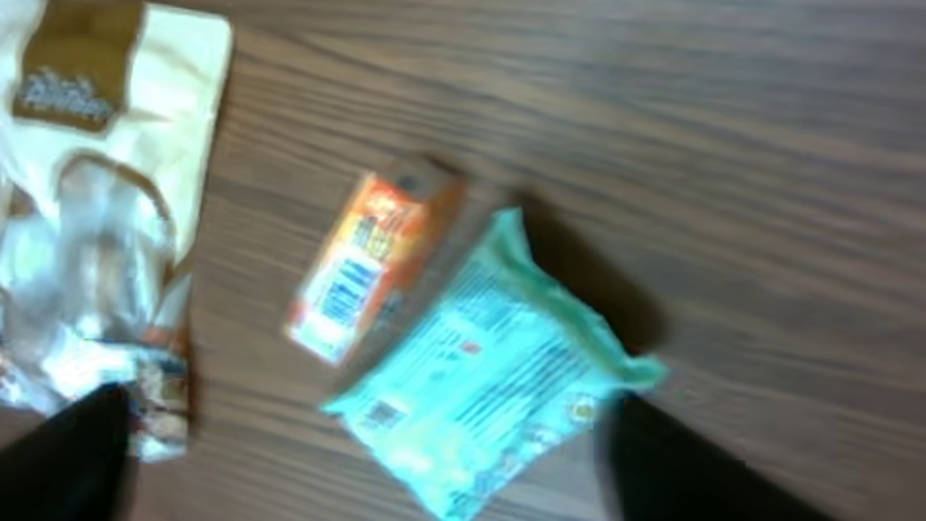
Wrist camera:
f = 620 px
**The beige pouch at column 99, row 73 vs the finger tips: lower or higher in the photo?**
Higher.

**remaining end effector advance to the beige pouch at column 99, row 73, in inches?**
About 8.3 in.

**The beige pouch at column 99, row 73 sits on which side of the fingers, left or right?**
Left.

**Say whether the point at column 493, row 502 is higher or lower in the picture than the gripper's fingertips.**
Lower.

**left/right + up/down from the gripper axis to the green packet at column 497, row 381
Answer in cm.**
4.6 cm right, 9.1 cm down.

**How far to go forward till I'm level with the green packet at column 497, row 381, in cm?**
About 11.1 cm.

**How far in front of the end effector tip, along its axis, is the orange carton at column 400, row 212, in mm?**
About 109 mm.

